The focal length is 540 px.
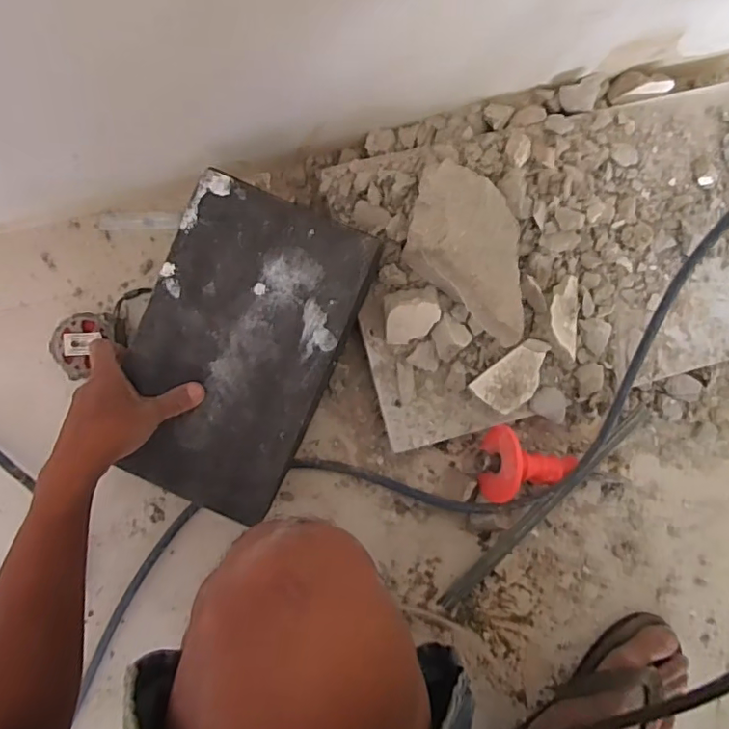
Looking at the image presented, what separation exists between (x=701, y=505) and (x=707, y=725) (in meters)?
0.239

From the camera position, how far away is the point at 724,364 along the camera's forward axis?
0.620m

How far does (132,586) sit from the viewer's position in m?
0.547

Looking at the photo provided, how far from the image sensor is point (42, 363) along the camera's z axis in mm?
570

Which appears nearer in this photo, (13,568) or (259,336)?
(13,568)

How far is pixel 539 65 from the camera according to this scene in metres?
0.527

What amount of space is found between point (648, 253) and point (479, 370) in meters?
0.224

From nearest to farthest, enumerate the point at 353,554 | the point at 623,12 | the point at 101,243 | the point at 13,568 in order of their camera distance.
the point at 353,554, the point at 13,568, the point at 623,12, the point at 101,243

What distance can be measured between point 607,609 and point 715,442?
225mm

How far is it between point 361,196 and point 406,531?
1.162ft

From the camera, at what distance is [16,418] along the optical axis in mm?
573

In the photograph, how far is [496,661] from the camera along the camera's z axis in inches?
22.98

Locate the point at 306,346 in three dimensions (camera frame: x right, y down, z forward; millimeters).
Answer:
(-53, -16, 490)

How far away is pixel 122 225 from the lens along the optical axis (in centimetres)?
57.2

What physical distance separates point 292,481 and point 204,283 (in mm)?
226

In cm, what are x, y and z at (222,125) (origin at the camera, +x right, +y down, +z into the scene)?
(-12.5, -20.9, 47.5)

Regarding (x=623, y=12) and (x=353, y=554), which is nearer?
(x=353, y=554)

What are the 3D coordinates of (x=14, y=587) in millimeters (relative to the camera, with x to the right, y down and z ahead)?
(-248, 158, 384)

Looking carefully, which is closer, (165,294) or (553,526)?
(165,294)

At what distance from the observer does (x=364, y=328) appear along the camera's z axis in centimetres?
55.0

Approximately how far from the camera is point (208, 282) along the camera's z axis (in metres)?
0.500

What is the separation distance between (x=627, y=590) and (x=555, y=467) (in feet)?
0.596

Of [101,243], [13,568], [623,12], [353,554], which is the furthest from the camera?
[101,243]
